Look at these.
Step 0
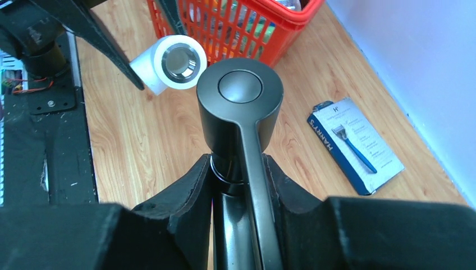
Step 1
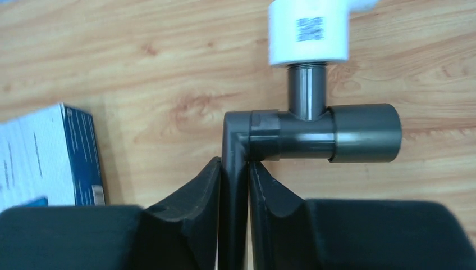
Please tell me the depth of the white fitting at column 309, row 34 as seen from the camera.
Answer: 10.7 centimetres
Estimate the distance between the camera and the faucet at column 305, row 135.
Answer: 11.3 centimetres
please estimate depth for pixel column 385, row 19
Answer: 19.7 centimetres
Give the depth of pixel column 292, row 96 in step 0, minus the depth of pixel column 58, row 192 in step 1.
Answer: 38.2 centimetres
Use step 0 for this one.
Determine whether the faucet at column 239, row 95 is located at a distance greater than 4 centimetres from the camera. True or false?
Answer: true
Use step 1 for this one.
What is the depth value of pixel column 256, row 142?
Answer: 11.7 centimetres
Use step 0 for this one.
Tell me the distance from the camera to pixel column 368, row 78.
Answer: 64.0 centimetres
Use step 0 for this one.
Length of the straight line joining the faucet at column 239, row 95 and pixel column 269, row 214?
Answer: 3.9 centimetres
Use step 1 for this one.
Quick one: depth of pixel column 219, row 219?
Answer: 11.6 centimetres
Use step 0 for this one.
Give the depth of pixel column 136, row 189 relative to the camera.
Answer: 39.5 centimetres
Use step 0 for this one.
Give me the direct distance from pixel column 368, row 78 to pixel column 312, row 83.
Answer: 17.5 centimetres
